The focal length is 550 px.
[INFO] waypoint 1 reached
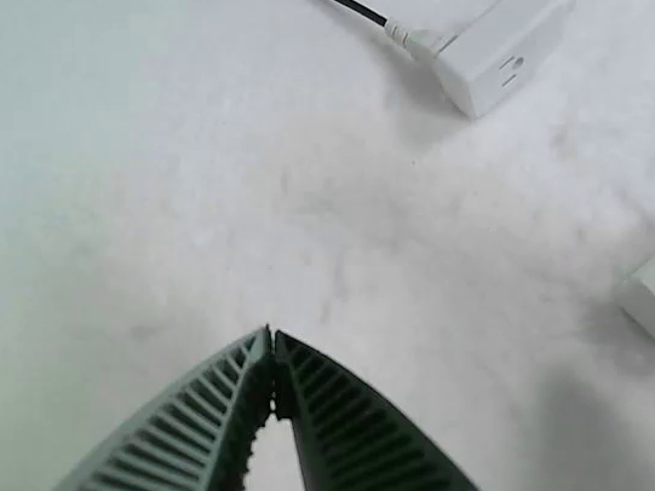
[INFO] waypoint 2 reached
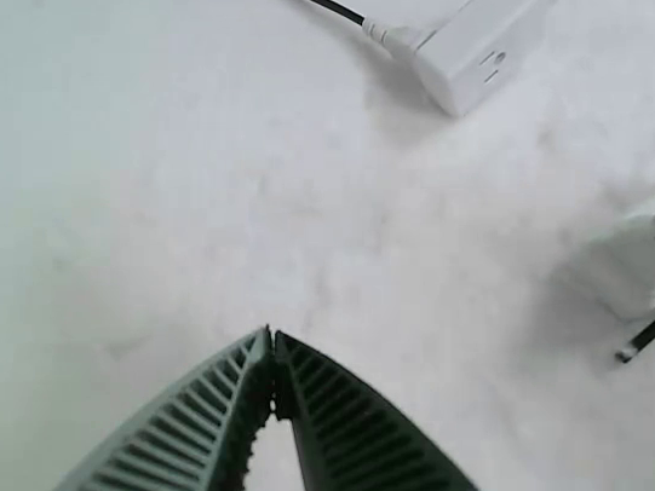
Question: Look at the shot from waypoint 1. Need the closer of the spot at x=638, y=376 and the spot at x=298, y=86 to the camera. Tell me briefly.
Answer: That's the spot at x=638, y=376.

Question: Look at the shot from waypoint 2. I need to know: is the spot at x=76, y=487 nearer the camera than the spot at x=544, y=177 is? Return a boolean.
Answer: True

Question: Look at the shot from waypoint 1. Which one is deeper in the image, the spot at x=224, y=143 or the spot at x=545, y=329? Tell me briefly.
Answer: That would be the spot at x=224, y=143.

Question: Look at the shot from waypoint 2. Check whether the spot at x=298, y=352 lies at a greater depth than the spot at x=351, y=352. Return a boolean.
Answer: False

